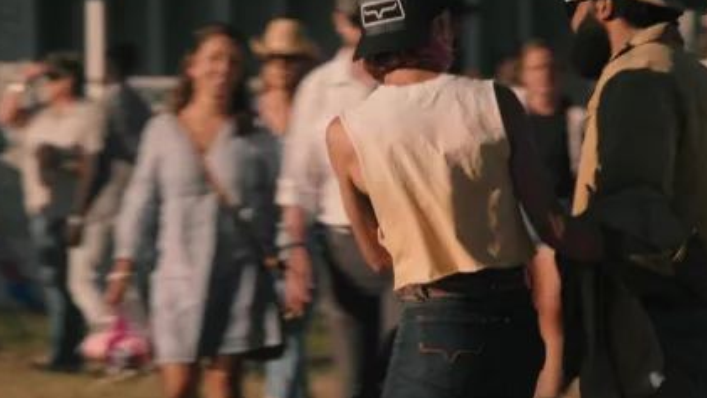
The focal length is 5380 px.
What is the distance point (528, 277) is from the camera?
42.7 feet

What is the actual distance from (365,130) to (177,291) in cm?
762

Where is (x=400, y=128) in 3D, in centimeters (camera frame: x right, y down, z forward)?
(11, -17, 1264)

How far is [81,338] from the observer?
30687mm

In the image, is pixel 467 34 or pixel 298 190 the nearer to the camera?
pixel 298 190

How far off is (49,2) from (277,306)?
17881 mm

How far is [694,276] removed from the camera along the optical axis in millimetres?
13519

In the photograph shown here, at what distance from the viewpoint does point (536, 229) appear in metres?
12.6

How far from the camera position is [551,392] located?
14.3 m

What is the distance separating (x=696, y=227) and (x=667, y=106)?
0.48 m

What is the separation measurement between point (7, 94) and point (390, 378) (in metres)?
23.4

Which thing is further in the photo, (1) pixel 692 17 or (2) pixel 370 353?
(1) pixel 692 17

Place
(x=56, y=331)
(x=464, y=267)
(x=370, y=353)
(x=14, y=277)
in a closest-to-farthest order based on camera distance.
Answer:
(x=464, y=267) < (x=370, y=353) < (x=56, y=331) < (x=14, y=277)

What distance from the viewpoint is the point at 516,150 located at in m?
12.7

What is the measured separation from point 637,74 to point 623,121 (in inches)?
7.1

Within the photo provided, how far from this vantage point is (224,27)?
806 inches

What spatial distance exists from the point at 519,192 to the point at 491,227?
0.11 meters

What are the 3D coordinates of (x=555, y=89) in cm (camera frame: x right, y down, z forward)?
(96, -52, 2572)

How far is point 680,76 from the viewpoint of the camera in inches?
529

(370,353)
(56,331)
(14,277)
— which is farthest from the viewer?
(14,277)

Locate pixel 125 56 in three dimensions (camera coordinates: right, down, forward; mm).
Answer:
(-1277, -798, 30087)

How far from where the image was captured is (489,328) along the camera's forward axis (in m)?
12.6
